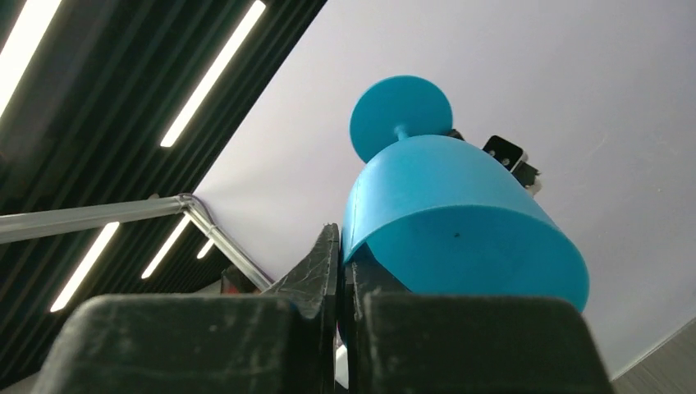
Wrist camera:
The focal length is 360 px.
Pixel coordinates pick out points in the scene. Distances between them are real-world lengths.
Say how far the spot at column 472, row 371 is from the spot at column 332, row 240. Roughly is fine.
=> 98 millimeters.
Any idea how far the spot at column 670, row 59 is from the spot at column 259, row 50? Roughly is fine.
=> 2181 millimeters.
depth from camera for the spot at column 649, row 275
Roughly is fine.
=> 684 millimeters.
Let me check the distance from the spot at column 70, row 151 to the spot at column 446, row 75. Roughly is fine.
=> 1989 millimeters.
